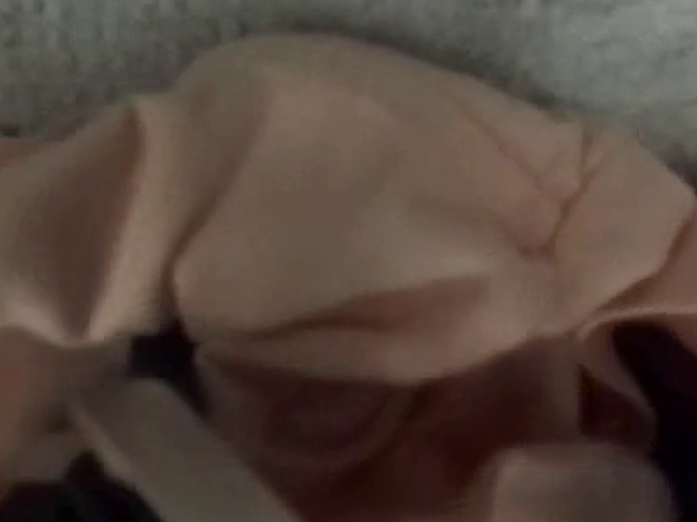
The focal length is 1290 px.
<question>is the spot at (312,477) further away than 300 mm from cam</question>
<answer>No.</answer>
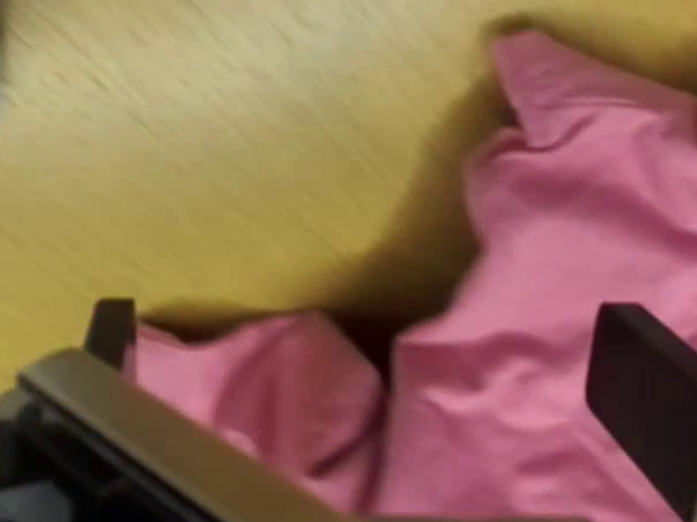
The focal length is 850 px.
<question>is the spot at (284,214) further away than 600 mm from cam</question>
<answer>No.</answer>
